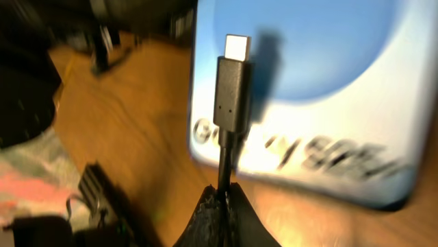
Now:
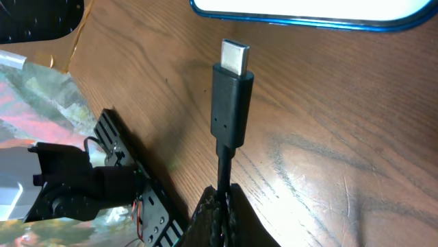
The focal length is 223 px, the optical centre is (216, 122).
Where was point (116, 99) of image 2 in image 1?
[98, 152]
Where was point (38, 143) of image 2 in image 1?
[15, 219]
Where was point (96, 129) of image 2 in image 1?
[80, 185]
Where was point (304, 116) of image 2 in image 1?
hidden
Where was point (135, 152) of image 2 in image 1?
[119, 207]
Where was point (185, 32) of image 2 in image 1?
[160, 86]
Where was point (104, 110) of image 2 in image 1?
[87, 165]
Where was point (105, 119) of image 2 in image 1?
[88, 175]
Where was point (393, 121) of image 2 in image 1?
hidden
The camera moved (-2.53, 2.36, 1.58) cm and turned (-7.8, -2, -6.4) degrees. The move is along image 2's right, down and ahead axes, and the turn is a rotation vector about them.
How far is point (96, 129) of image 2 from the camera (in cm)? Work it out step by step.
Same point in image 1: (80, 185)
Lens distortion: small
Without the rotation = (80, 185) rotated by (7.8, 2, 6.4) degrees = (89, 138)
Parallax in y = 138 − 129 = 9 px, too small to triangulate
Estimated depth ≈ 48.1 cm
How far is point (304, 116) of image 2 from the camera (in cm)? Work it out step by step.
Same point in image 1: hidden, so can't triangulate
Estimated depth ≈ 23.9 cm
